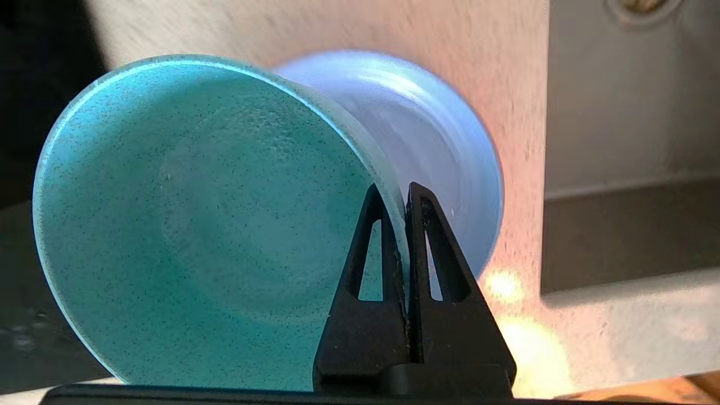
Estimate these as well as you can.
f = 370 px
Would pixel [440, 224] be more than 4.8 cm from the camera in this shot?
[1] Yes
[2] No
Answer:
1
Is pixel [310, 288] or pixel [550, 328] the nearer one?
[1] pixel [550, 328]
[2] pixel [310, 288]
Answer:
2
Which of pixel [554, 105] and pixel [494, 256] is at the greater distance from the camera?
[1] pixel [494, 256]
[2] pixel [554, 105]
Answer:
2
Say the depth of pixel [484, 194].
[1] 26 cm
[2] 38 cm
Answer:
1
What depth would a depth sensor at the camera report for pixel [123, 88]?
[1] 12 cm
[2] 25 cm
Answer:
1
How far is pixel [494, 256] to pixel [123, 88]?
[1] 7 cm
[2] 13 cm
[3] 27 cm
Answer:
3
